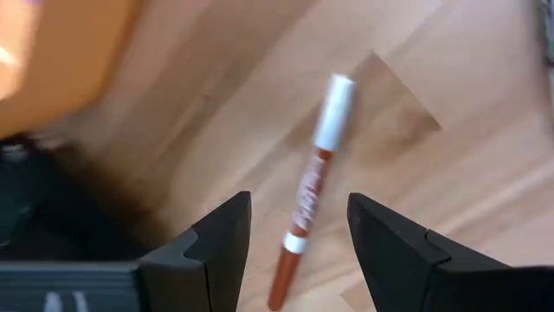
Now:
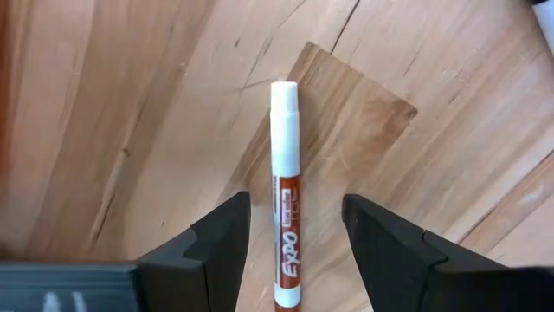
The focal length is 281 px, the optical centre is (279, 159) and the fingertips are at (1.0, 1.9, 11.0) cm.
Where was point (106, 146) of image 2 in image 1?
[193, 89]
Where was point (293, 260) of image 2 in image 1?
[307, 216]
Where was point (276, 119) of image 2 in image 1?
[329, 105]
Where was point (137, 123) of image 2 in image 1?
[223, 77]
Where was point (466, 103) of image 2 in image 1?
[480, 133]
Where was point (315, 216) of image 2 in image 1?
[336, 188]
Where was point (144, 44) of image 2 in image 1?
[247, 22]
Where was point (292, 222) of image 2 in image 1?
[316, 185]
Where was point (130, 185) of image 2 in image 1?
[200, 123]
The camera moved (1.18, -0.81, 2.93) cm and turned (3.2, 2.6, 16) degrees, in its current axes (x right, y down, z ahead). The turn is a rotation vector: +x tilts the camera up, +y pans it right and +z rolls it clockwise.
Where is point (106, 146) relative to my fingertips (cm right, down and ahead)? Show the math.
In image 1: (193, 89)
Lens distortion: small
With the camera's turn undone = (193, 89) rotated by (-3.2, -2.6, -16) degrees = (166, 132)
Disparity in x = 166 - 106 = 60 px
Pixels from centre = 166 - 279 = -113 px
Depth = (focal length * move right - pixels from centre * move ahead) / disparity = (281 * 1.18 - (-113) * 2.93) / 60 = (331.58 - (-331.09)) / 60 = 662.67 / 60 = 11.0 cm
Right of the camera = (x - centre x) * depth / focal length = (106 - 279) * 11.0 / 281 = -6.8 cm
Down from the camera = (y - centre y) * depth / focal length = (146 - 159) * 11.0 / 281 = -0.5 cm
Offset = (right, down, depth) - fingertips = (-6.8, -0.5, 11.0) - (1.0, 1.9, 11.0) = (-7.8, -2.4, 0.0) cm
Between the fingers? no
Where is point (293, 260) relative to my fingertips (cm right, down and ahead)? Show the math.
In image 1: (307, 216)
Lens distortion: small
With the camera's turn undone = (307, 216) rotated by (-3.2, -2.6, -16) degrees = (311, 224)
Disparity in y = 224 - 260 = -36 px
Pixels from centre = 224 - 159 = 65 px
Depth = (focal length * move down - pixels from centre * move ahead) / disparity = (281 * (-0.81) - 65 * 2.93) / (-36) = (-227.61 - 190.45) / (-36) = -418.06 / (-36) = 11.6 cm
Right of the camera = (x - centre x) * depth / focal length = (293 - 279) * 11.6 / 281 = 0.6 cm
Down from the camera = (y - centre y) * depth / focal length = (260 - 159) * 11.6 / 281 = 4.2 cm
Offset = (right, down, depth) - fingertips = (0.6, 4.2, 11.6) - (1.0, 1.9, 11.0) = (-0.4, 2.3, 0.6) cm
Between the fingers? no
